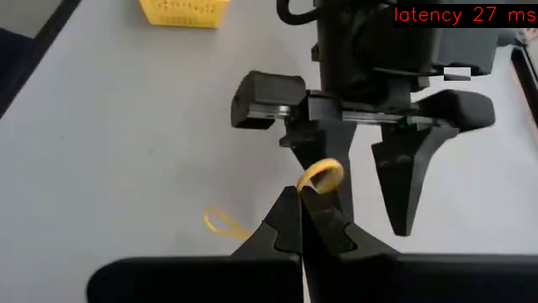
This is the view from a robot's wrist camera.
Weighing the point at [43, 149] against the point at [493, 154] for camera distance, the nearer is the point at [43, 149].
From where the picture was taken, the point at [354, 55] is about 16.3 cm away.
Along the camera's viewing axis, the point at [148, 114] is 29.8 cm out.
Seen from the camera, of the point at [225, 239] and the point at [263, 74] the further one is the point at [225, 239].
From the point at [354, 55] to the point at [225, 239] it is 19.5 cm.
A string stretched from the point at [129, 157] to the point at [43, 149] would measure 7.6 cm.
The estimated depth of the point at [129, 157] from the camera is 27.3 cm.
